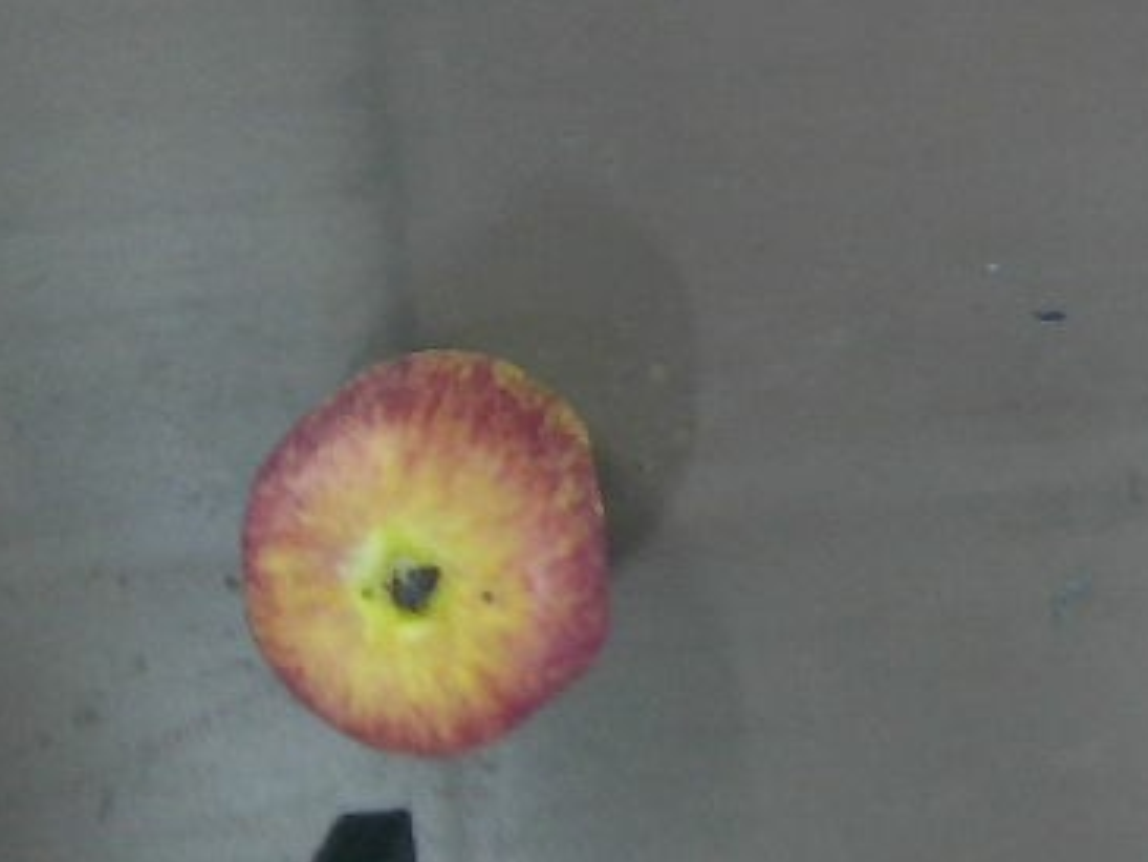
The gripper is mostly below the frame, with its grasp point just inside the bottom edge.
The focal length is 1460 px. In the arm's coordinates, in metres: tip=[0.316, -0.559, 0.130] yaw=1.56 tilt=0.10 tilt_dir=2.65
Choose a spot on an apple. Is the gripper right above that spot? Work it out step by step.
Apple: at (429, 517)
Where the gripper would land: (777, 587)
Error right in the picture ≈ -0.061 m
Error up in the picture ≈ 0.025 m
Picture right, in the arm's axes = (cos(yaw), sin(yaw)) = (cos(1.56), sin(1.56)) = (0.011, 1.000)
Picture up, in the arm's axes = (-sin(yaw), cos(yaw)) = (-1.000, 0.011)
Move = error right × picture right + error up × picture up = -0.061 × (0.011, 1.000) + 0.025 × (-1.000, 0.011) = (-0.026, -0.061) m
New position = tip + move = (0.316, -0.559) + (-0.026, -0.061) = (0.290, -0.620) m
Length of the move = √((-0.026)² + (-0.061)²) = 0.066 m
Lined up (within 0.02 m)? 0.066 ≥ 0.02, so no
